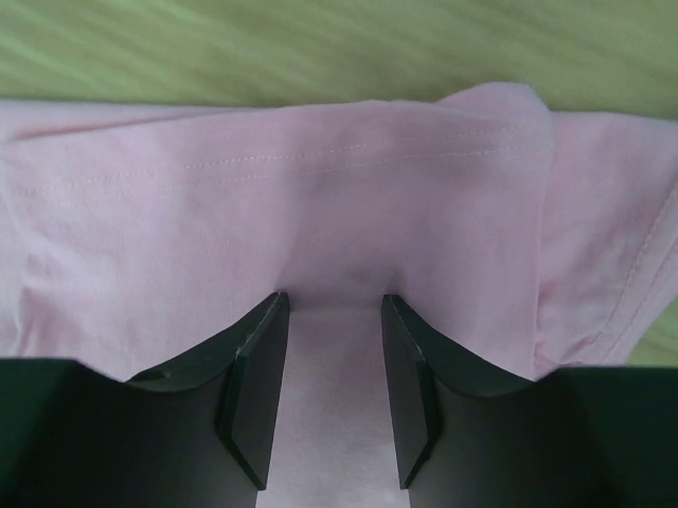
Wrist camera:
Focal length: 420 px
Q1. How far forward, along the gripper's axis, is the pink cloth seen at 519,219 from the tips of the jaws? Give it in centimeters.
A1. 1.4 centimeters.

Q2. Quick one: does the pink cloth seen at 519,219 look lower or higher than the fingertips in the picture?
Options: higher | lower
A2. higher

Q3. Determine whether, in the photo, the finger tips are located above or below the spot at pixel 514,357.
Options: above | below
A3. above

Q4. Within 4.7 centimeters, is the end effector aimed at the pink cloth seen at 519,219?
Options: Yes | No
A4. No

